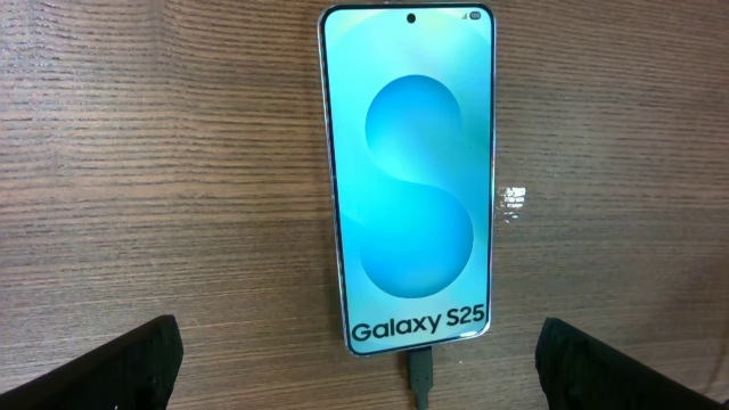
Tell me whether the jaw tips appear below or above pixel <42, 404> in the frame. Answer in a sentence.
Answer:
In the frame, the jaw tips are above pixel <42, 404>.
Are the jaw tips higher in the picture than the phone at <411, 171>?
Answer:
No.
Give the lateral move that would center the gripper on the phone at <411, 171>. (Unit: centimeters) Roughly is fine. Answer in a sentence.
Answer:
The lateral shift required before the jaws line up with the phone at <411, 171> is 2 centimeters right.
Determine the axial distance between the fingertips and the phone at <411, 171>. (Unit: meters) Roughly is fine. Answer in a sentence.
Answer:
The fingertips would draw even with the phone at <411, 171> after a forward move of 0.07 meters.
